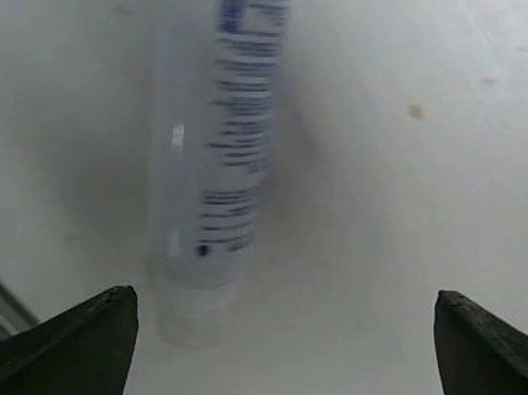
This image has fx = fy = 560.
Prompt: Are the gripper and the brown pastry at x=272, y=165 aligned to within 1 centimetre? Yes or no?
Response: brown pastry not found

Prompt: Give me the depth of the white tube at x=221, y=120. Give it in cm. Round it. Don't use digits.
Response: twenty-two centimetres

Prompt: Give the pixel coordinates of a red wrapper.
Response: no red wrapper visible

